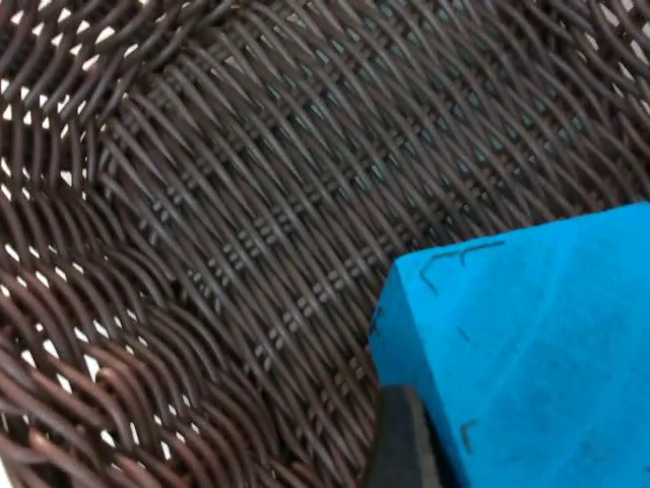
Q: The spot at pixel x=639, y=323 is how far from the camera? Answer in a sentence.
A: It's roughly 10.7 centimeters from the lens.
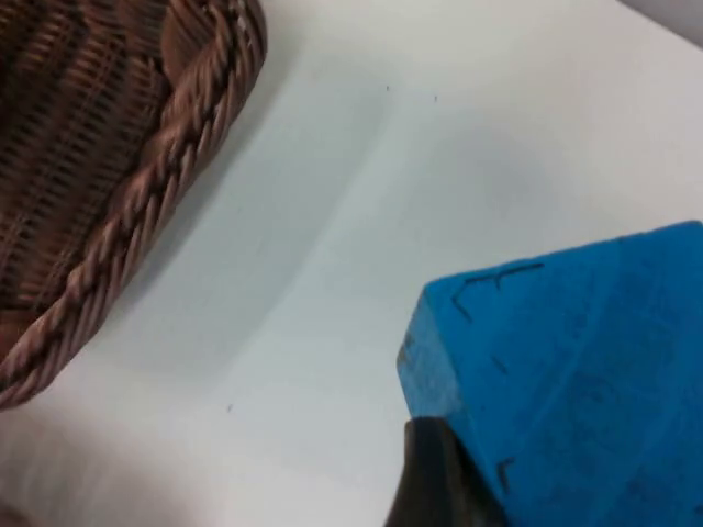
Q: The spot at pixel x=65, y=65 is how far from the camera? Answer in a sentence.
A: It's roughly 30.6 centimeters from the lens.
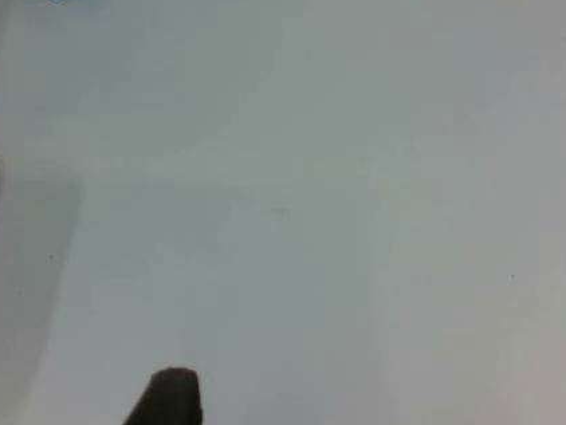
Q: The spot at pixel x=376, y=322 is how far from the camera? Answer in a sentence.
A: It's roughly 44.9 centimeters from the lens.
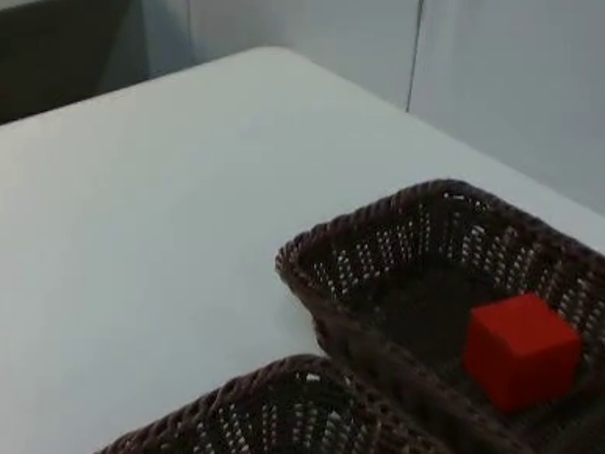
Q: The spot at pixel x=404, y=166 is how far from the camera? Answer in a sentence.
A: It's roughly 89.7 centimeters from the lens.
